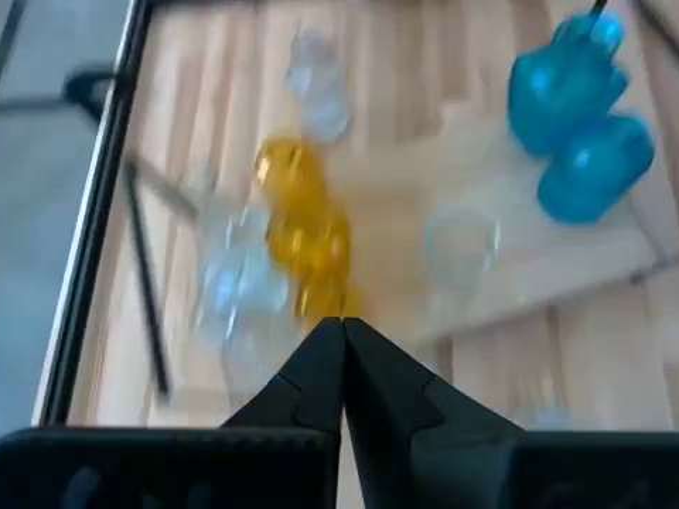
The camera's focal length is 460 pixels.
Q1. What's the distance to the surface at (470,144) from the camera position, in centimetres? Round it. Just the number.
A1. 48

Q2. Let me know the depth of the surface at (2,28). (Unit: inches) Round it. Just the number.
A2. 77

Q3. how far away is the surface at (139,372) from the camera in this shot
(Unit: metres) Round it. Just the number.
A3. 0.48

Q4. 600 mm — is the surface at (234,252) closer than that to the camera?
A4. Yes.

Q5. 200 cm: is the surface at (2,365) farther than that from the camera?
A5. No.

